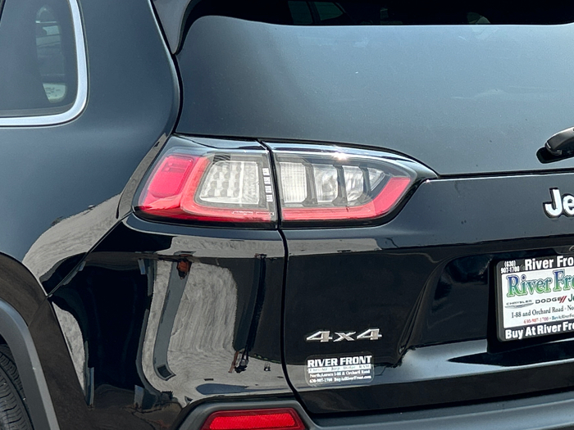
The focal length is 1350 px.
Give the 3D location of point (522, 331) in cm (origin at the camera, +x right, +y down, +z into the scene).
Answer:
(51, 25, 295)

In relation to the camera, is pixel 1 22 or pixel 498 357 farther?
pixel 1 22

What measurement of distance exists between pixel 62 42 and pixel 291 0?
59 centimetres

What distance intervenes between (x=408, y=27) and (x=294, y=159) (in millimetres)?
556

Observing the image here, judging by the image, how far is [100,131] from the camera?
297 cm

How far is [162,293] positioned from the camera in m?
2.72

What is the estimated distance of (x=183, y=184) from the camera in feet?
9.02

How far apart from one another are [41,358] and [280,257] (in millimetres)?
633

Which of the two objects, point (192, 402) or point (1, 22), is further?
point (1, 22)

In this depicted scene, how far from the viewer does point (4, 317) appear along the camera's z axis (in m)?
3.05

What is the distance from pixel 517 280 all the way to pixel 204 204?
715mm

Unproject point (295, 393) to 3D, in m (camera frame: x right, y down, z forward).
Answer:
(0.02, 0.36, 2.70)

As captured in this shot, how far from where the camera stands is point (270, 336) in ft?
8.85

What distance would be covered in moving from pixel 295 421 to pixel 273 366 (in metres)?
0.12

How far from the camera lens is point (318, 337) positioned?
273 centimetres

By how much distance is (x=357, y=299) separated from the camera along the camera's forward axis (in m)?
2.75

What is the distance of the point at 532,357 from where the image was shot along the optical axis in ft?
9.75

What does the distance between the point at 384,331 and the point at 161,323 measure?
0.45 metres

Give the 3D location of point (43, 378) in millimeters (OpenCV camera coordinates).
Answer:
(-537, 361, 2947)

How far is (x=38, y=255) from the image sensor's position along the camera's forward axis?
9.70ft
